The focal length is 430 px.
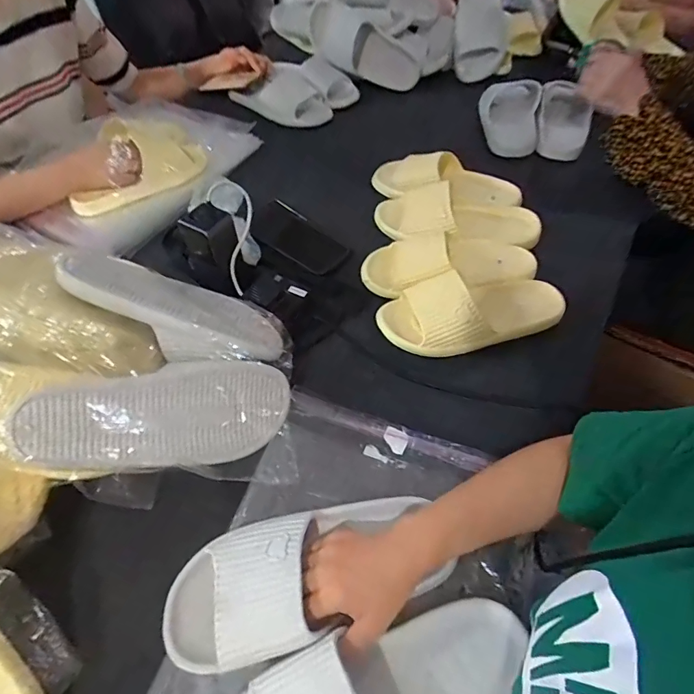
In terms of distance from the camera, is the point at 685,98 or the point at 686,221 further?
the point at 685,98

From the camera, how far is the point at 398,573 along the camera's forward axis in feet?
1.194

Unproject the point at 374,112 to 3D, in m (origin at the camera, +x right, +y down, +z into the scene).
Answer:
(0.062, -0.546, 1.024)

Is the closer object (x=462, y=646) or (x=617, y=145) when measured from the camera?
(x=462, y=646)

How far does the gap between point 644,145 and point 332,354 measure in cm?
69.2

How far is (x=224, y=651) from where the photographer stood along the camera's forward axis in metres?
0.336

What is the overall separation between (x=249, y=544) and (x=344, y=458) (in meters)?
0.140

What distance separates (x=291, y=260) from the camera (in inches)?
26.01

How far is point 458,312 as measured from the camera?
550mm

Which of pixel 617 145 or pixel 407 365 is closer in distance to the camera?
pixel 407 365

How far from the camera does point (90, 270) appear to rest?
0.473 meters

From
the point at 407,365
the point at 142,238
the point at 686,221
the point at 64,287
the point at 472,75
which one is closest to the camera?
the point at 64,287

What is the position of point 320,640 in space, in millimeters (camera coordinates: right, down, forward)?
(-20, 225, 324)

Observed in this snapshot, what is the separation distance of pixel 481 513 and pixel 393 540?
0.288 feet

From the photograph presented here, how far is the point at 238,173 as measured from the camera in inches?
35.39

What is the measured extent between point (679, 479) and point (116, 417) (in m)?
0.450

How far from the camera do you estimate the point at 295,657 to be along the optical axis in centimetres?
32.2

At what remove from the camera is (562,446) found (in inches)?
17.37

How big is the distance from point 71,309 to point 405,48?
0.915 m

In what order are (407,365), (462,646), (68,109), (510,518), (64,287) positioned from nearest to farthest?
1. (462,646)
2. (510,518)
3. (64,287)
4. (407,365)
5. (68,109)

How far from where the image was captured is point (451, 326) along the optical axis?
552 mm

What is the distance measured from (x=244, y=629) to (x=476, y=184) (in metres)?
0.741

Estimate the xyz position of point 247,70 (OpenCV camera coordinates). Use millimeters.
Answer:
(-236, -650, 1029)
